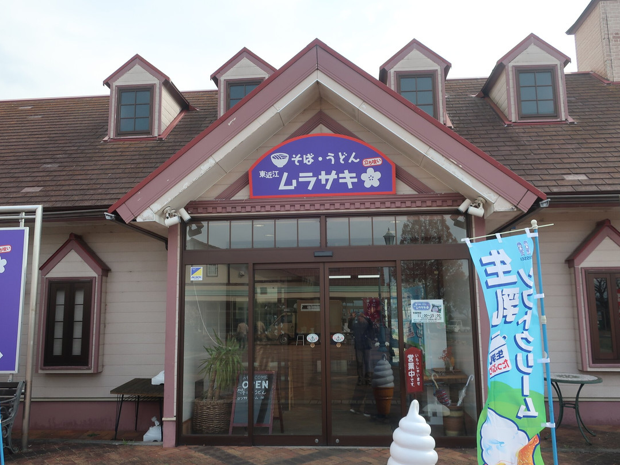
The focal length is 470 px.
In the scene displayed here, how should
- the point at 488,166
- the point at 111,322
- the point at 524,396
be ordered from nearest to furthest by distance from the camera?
the point at 524,396
the point at 488,166
the point at 111,322

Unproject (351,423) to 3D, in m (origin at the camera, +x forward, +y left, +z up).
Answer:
(6.39, -0.56, -2.60)

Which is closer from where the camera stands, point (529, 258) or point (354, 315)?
point (529, 258)

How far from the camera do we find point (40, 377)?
8011mm

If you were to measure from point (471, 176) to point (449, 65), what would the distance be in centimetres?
391

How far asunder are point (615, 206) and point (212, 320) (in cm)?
645

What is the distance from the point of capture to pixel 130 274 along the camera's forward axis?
816 cm

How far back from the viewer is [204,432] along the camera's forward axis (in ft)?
21.5

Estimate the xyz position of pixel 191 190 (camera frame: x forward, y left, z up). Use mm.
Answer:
(6481, 1635, 583)

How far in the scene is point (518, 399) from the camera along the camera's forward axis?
4347 mm

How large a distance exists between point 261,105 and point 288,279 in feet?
8.01

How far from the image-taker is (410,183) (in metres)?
6.68

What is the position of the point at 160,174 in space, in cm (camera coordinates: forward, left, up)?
(623, 198, 77)

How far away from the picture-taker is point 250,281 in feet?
22.1

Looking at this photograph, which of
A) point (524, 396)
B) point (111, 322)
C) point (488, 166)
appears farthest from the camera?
point (111, 322)

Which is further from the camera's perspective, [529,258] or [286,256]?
[286,256]

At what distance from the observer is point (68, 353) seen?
786cm

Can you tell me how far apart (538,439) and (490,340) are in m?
0.94

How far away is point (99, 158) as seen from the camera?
9065mm

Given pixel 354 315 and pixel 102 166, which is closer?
pixel 354 315

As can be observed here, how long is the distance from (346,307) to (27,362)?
15.0ft

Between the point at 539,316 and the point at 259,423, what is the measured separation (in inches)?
154

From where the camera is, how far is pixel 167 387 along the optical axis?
6.49m
